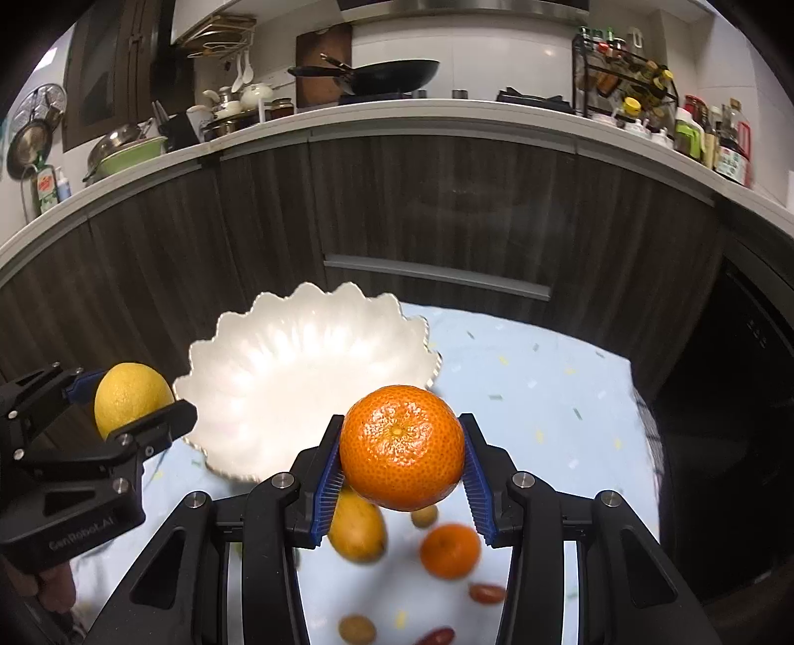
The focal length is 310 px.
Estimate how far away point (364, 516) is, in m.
0.207
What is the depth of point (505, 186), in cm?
53.3
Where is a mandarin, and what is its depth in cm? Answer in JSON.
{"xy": [401, 439], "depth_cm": 8.9}
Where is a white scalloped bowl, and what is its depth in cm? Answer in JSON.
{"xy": [282, 366], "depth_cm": 37.4}
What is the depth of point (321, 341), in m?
0.399
